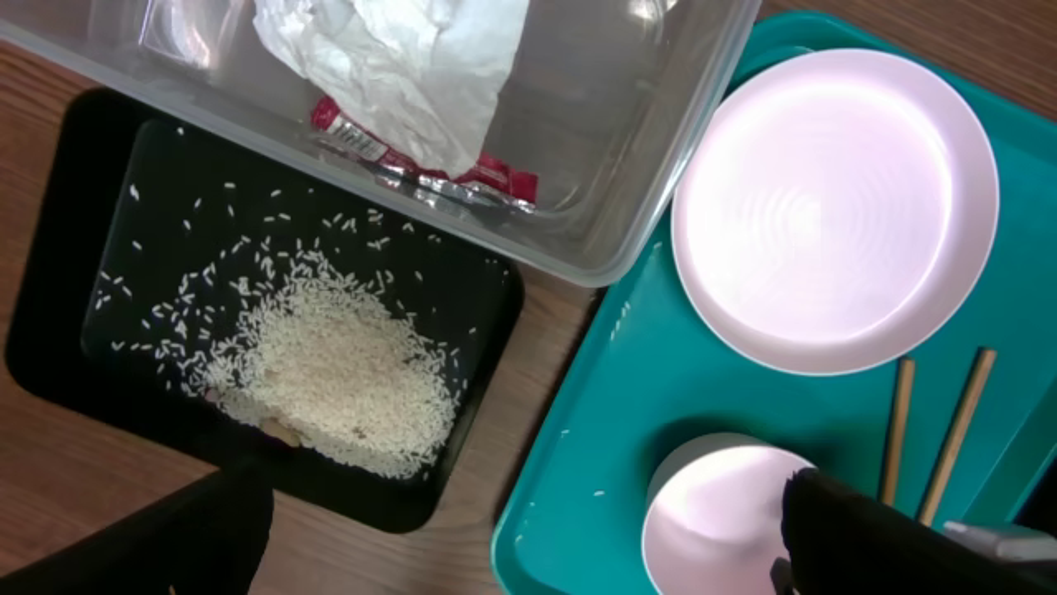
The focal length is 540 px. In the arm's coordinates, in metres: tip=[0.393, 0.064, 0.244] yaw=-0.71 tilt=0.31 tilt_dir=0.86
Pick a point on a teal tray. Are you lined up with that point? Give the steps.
Teal tray: at (658, 389)
Spot straight below the gripper: (528, 294)
Gap right in the image ~ 0.085 m
Gap up in the image ~ -0.062 m
Image right, in the arm's axes = (cos(yaw), sin(yaw)) = (cos(-0.71), sin(-0.71)) = (0.758, -0.652)
Image up, in the arm's axes = (-sin(yaw), cos(yaw)) = (0.652, 0.758)
Move = gap right * image right + gap up * image up = 0.085 * (0.758, -0.652) + (-0.062) * (0.652, 0.758) = (0.024, -0.102) m
Goal = tip + move = (0.393, 0.064) + (0.024, -0.102) = (0.417, -0.038) m
Length of the move = sqrt(0.024**2 + (-0.102)**2) = 0.105 m
Lined up (within 0.02 m)? 0.105 >= 0.02, so no
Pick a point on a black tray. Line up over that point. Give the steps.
Black tray: at (93, 385)
Spot straight below the gripper: (528, 294)
Gap right in the image ~ -0.282 m
Gap up in the image ~ -0.062 m
Image right, in the arm's axes = (cos(yaw), sin(yaw)) = (cos(-0.71), sin(-0.71)) = (0.758, -0.652)
Image up, in the arm's axes = (-sin(yaw), cos(yaw)) = (0.652, 0.758)
Move = gap right * image right + gap up * image up = -0.282 * (0.758, -0.652) + (-0.062) * (0.652, 0.758) = (-0.254, 0.137) m
Goal = tip + move = (0.393, 0.064) + (-0.254, 0.137) = (0.139, 0.201) m
Length of the move = sqrt((-0.254)**2 + 0.137**2) = 0.289 m
Already lined up (within 0.02 m)? 0.289 >= 0.02, so no
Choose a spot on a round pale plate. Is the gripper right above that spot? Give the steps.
Round pale plate: at (834, 212)
Spot straight below the gripper: (528, 294)
Gap right in the image ~ 0.186 m
Gap up in the image ~ 0.053 m
Image right, in the arm's axes = (cos(yaw), sin(yaw)) = (cos(-0.71), sin(-0.71)) = (0.758, -0.652)
Image up, in the arm's axes = (-sin(yaw), cos(yaw)) = (0.652, 0.758)
Move = gap right * image right + gap up * image up = 0.186 * (0.758, -0.652) + 0.053 * (0.652, 0.758) = (0.176, -0.081) m
Goal = tip + move = (0.393, 0.064) + (0.176, -0.081) = (0.569, -0.017) m
Length of the move = sqrt(0.176**2 + (-0.081)**2) = 0.194 m
Lined up (within 0.02 m)? 0.194 >= 0.02, so no
